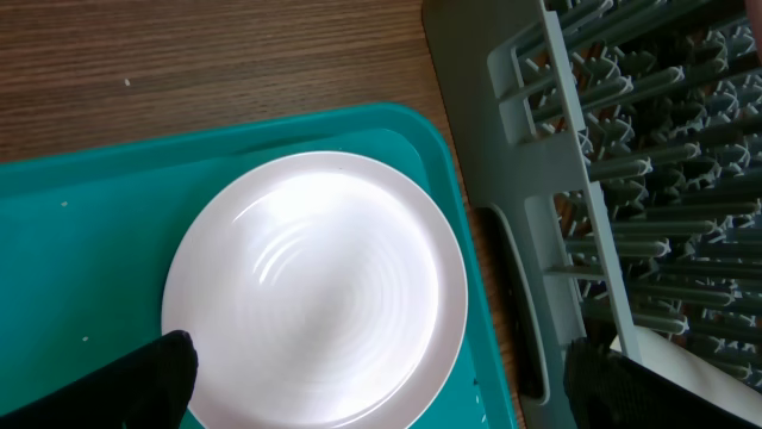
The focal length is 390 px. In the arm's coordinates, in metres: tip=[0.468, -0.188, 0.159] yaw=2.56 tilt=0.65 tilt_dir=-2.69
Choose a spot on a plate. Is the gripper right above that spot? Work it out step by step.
Plate: pixel (316, 293)
Going straight down, the gripper lands at: (287, 289)
Error right in the picture ≈ 0.017 m
Error up in the picture ≈ -0.003 m
Picture right, in the arm's axes = (cos(yaw), sin(yaw)) = (cos(2.56), sin(2.56)) = (-0.836, 0.549)
Picture up, in the arm's axes = (-sin(yaw), cos(yaw)) = (-0.549, -0.836)
Move = error right × picture right + error up × picture up = 0.017 × (-0.836, 0.549) + (-0.003) × (-0.549, -0.836) = (-0.013, 0.012) m
Target = tip + move = (0.468, -0.188) + (-0.013, 0.012) = (0.455, -0.176) m
Distance to move = √((-0.013)² + 0.012²) = 0.018 m
Lined up (within 0.02 m)? 0.018 < 0.02, so yes
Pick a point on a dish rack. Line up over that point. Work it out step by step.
Dish rack: pixel (601, 89)
Going straight down, the gripper lands at: (287, 289)
Error right in the picture ≈ 0.180 m
Error up in the picture ≈ 0.128 m
Picture right, in the arm's axes = (cos(yaw), sin(yaw)) = (cos(2.56), sin(2.56)) = (-0.836, 0.549)
Picture up, in the arm's axes = (-sin(yaw), cos(yaw)) = (-0.549, -0.836)
Move = error right × picture right + error up × picture up = 0.180 × (-0.836, 0.549) + 0.128 × (-0.549, -0.836) = (-0.221, -0.008) m
Target = tip + move = (0.468, -0.188) + (-0.221, -0.008) = (0.247, -0.196) m
Distance to move = √((-0.221)² + (-0.008)²) = 0.221 m
Lined up before moving (within 0.02 m)? 0.221 ≥ 0.02, so no
